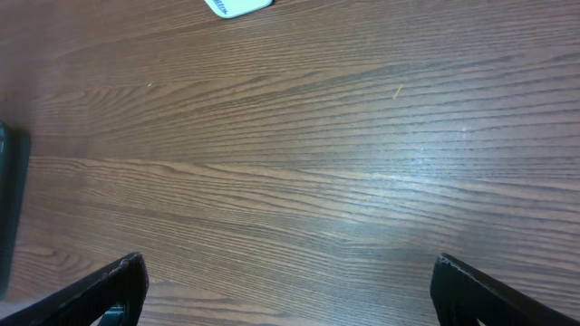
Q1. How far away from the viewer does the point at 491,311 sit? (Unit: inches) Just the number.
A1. 2.7

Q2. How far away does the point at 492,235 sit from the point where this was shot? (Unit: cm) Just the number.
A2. 26.3

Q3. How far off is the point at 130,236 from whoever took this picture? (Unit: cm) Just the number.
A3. 43.7

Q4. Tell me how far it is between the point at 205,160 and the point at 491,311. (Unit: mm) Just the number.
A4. 370

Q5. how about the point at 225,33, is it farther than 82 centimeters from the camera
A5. nope

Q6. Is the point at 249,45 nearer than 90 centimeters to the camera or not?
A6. yep

